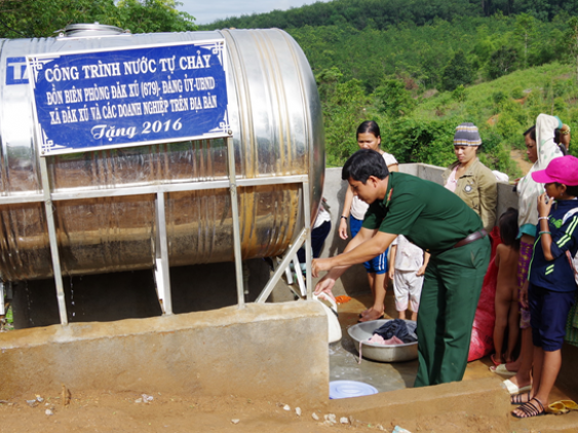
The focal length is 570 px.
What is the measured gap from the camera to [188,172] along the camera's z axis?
3.66 meters

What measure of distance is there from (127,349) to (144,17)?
23.1 meters

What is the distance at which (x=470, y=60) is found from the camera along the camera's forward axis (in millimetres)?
45274

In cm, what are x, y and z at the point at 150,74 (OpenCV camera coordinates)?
(-86, -88, 351)

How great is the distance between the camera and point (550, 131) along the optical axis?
484 centimetres

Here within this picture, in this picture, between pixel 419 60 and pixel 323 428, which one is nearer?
pixel 323 428

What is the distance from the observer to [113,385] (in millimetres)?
3602

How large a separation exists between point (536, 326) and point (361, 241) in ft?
4.57

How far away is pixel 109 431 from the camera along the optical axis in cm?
312

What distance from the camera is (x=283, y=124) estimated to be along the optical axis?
372cm

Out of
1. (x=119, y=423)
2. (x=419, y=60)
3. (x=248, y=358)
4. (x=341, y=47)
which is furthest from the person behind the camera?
(x=341, y=47)

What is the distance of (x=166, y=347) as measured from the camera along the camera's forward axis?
11.9 ft

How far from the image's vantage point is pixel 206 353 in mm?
3705

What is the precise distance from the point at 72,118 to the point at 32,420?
69.0 inches

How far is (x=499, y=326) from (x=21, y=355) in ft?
12.4

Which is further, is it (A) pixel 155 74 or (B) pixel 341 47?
(B) pixel 341 47

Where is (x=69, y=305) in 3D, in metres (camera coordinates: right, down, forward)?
(-1.89, 0.76, 4.86)

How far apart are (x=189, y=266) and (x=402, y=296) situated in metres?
2.20

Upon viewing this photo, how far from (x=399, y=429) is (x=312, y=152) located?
1.88 metres

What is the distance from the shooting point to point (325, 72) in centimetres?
3382

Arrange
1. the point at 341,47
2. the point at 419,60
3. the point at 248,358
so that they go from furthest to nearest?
1. the point at 341,47
2. the point at 419,60
3. the point at 248,358

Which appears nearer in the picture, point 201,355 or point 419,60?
point 201,355

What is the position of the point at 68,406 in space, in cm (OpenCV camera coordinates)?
(-132, 114, 339)
